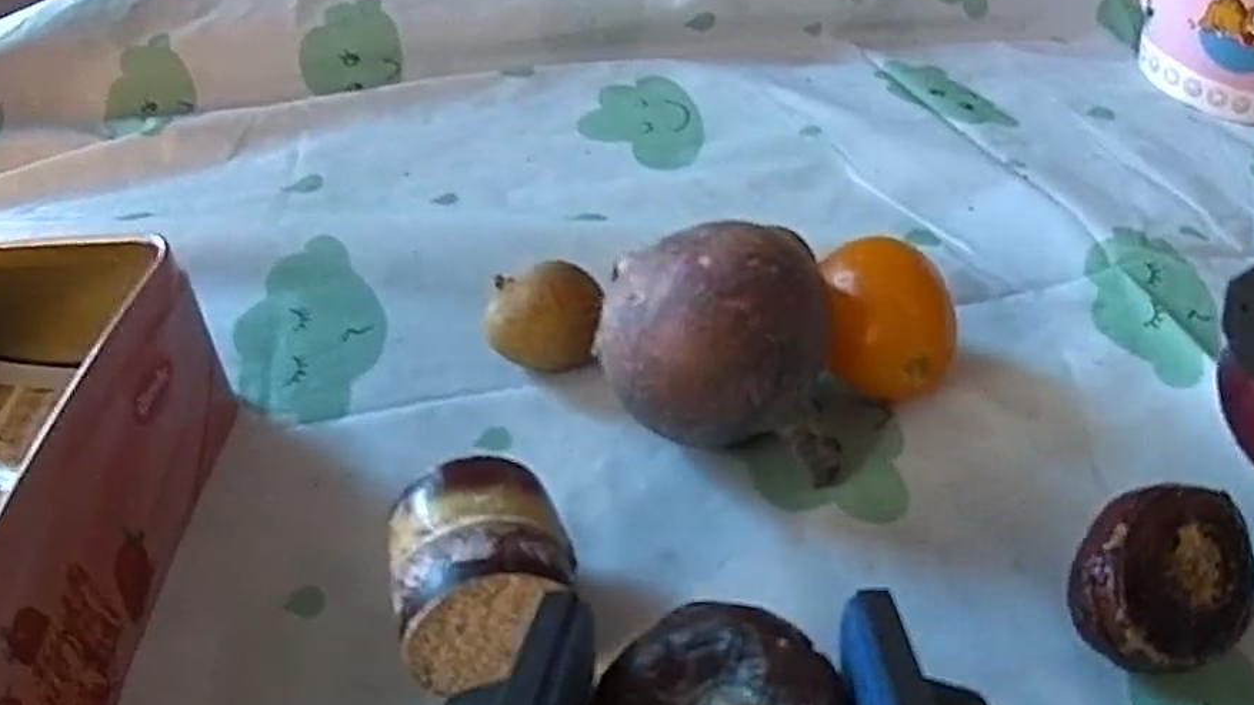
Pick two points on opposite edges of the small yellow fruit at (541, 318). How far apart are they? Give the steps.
True size ≈ 2.6 cm
Edges: (533, 372), (550, 261)
Size in pixels = √((550 - 533)² + (372 - 261)²) = 112 px
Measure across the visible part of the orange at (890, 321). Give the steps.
True size ≈ 3.8 cm
Edges: (883, 236), (898, 402)
Size in pixels = √((898 - 883)² + (402 - 236)²) = 167 px
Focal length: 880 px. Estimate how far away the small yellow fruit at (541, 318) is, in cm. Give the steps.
Distance from the camera = focal length × true size / size in pixels = 880 × 2.6 / 112 = 20.4 cm
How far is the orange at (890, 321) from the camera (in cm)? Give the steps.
Distance from the camera = focal length × true size / size in pixels = 880 × 3.8 / 167 = 20.0 cm
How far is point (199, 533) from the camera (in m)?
0.16
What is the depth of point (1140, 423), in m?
0.20
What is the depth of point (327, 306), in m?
0.22
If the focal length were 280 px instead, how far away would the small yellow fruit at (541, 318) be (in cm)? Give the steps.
Distance from the camera = focal length × true size / size in pixels = 280 × 2.6 / 112 = 6.5 cm
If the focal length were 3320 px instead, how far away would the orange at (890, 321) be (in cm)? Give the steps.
Distance from the camera = focal length × true size / size in pixels = 3320 × 3.8 / 167 = 75.5 cm
